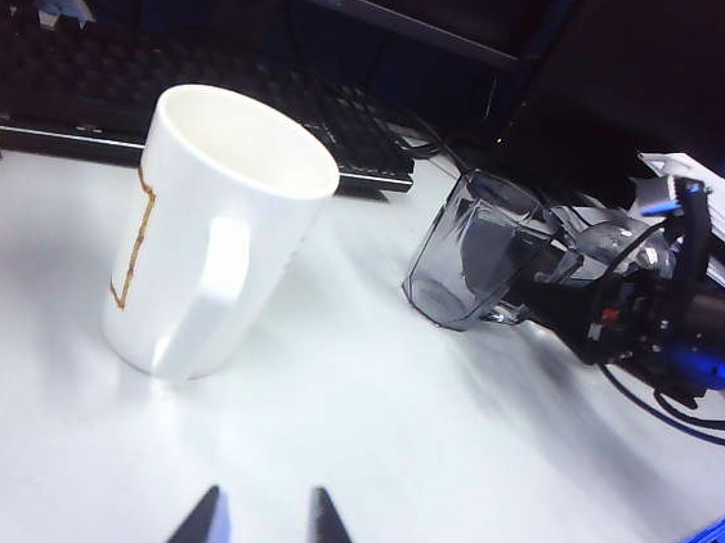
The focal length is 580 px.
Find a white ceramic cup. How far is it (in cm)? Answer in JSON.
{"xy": [235, 185], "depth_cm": 22.0}
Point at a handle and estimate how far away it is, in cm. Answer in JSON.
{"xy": [178, 353], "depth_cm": 24.3}
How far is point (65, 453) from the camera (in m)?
0.236
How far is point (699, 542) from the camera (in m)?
0.368
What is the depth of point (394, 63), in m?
0.709
